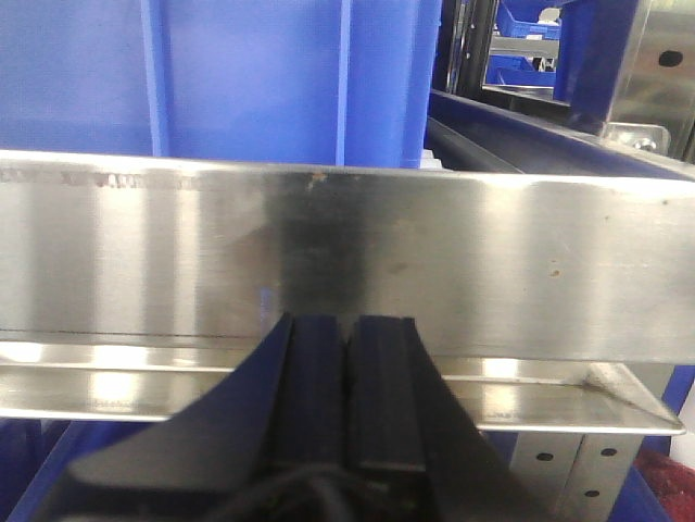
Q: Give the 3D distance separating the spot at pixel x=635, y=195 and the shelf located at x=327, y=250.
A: 0.106 metres
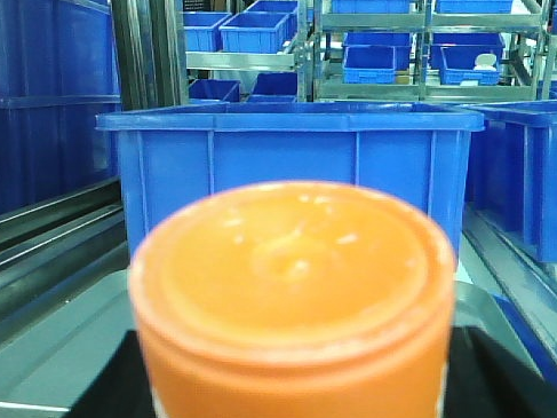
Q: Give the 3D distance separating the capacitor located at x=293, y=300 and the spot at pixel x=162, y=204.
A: 0.504 metres
